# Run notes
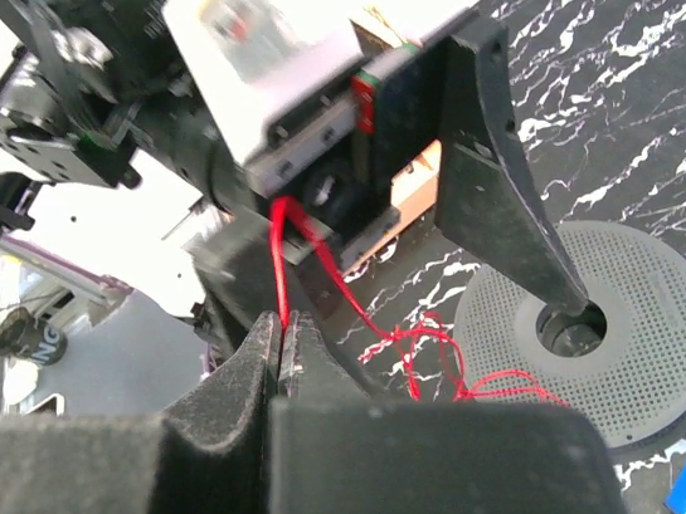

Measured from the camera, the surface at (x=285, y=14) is 12.4 cm away.
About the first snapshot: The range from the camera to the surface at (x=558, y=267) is 22.2 cm.
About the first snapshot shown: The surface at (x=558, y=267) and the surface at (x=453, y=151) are 6.2 cm apart.
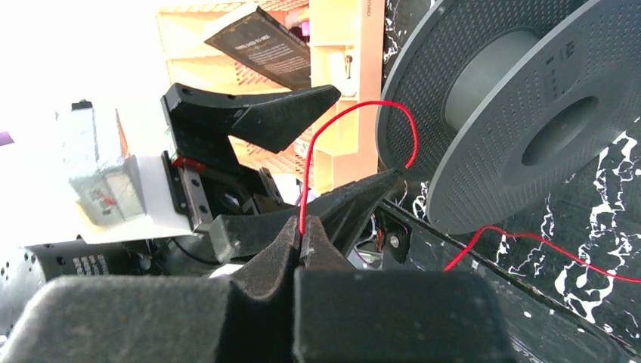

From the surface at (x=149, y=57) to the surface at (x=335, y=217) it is 59.2 cm.
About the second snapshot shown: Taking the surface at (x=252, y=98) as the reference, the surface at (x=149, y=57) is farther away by 37.5 cm.
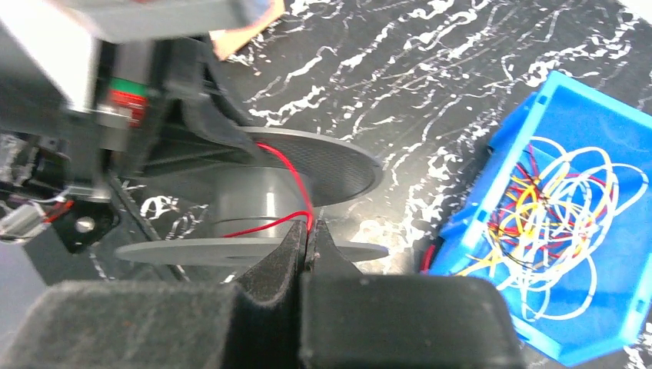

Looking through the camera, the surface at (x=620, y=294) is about 28.6 cm away.
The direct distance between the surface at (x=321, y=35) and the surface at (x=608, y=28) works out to 40.9 cm.
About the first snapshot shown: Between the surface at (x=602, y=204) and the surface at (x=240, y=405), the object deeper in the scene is the surface at (x=602, y=204).
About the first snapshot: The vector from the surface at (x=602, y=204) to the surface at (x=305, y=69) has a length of 48.8 cm.
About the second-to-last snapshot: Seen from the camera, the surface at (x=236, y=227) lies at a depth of 15.9 cm.
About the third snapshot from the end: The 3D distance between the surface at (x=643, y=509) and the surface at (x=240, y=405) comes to 46.4 cm.
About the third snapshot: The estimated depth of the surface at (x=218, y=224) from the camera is 24.3 cm.
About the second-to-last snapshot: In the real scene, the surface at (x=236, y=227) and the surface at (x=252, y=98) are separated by 11.7 cm, point to point.
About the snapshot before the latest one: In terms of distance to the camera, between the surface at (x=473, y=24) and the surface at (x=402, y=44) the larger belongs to the surface at (x=402, y=44).
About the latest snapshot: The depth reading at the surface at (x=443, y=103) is 44.4 cm.
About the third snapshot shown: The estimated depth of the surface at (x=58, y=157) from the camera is 39.1 cm.
